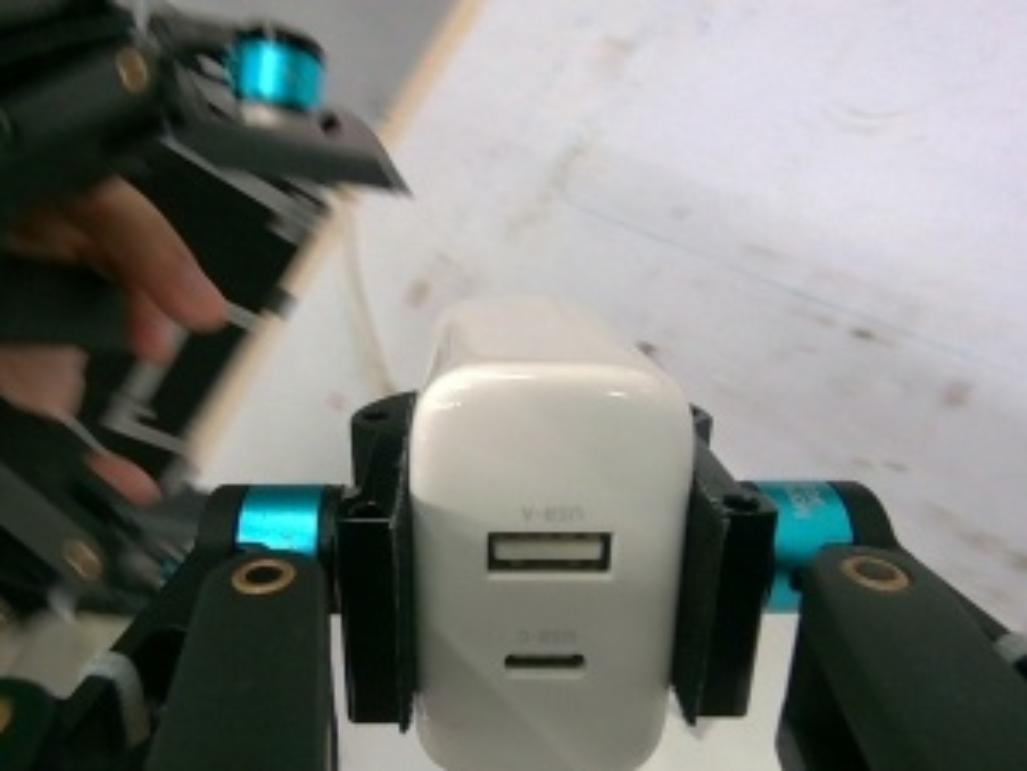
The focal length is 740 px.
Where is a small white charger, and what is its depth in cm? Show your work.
Location: (551, 445)
Endpoints: (414, 540), (680, 540)
Size in pixels = 680 - 414 = 266 px
Physical size ~ 2.9 cm
Distance from the camera = focal length * physical size / size in pixels = 740 * 2.9 / 266 = 8.1 cm
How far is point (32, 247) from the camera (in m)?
0.178
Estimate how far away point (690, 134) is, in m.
0.297
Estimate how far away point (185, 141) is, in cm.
13.5
